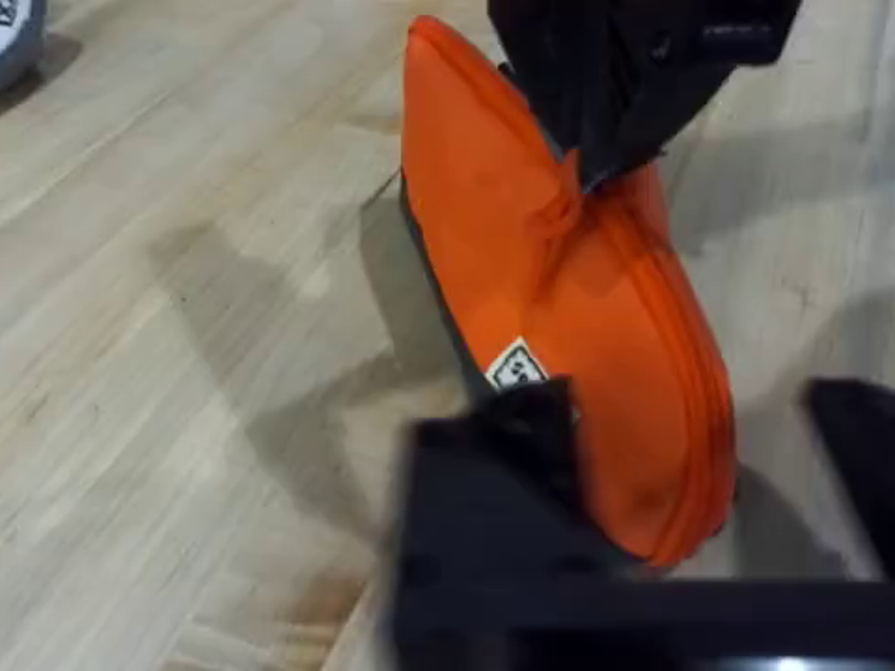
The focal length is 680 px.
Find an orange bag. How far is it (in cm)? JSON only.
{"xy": [565, 289], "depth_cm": 21.3}
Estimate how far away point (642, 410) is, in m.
0.20
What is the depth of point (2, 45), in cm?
33.6
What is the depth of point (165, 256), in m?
0.30
